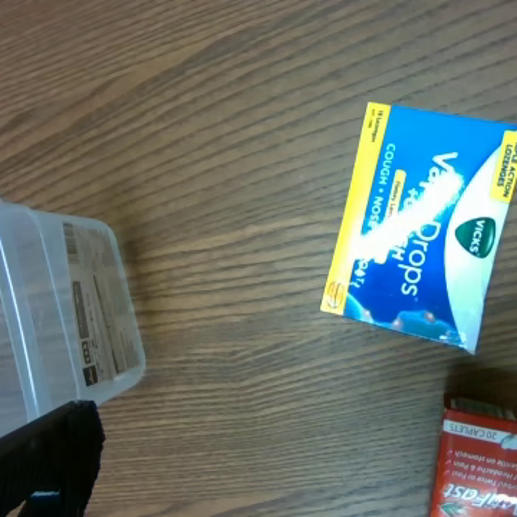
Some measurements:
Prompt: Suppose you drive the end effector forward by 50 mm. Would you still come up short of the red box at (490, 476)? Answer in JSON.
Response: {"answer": true}

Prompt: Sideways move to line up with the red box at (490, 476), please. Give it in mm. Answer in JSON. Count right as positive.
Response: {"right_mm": 84}

